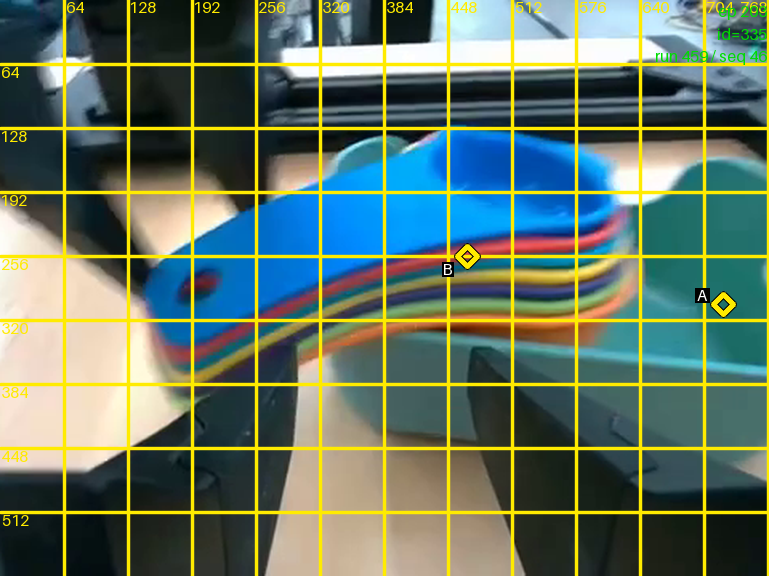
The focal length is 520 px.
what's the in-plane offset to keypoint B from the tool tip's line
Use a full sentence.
The gripper is lined up with keypoint B once it moves 0.019 m right and 0.020 m up.
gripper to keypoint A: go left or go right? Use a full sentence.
With the gripper as reference, keypoint A sits to the right.
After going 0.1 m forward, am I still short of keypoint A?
no
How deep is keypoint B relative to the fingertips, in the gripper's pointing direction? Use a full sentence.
Moving straight along its axis, the tool tip reaches the level of keypoint B after 0.017 m.
